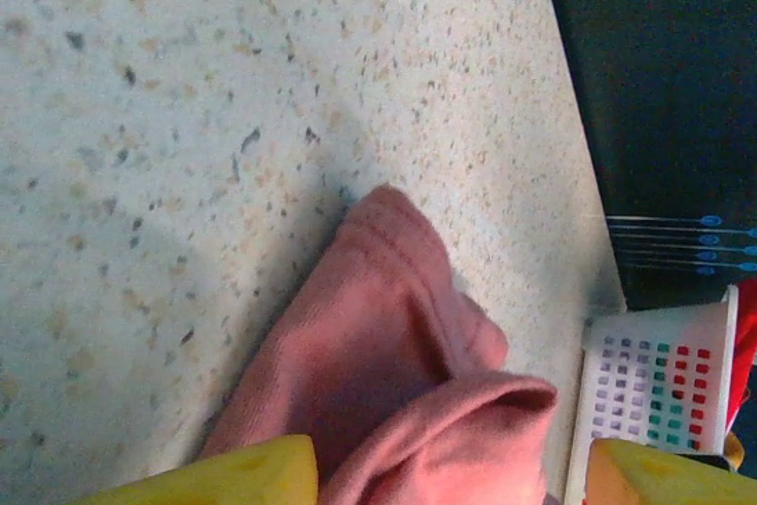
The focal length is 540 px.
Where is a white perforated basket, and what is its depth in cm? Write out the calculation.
Pixel: (656, 374)
Endpoints: (580, 394), (726, 412)
Span in pixels = √((726 − 580)² + (412 − 394)²) = 147 px
Physical span ≈ 10.6 cm
Distance from the camera = focal length × physical span / span in pixels = 540 × 10.6 / 147 = 38.9 cm
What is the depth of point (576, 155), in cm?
35.5
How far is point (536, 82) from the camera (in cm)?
26.6
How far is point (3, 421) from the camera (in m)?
0.074
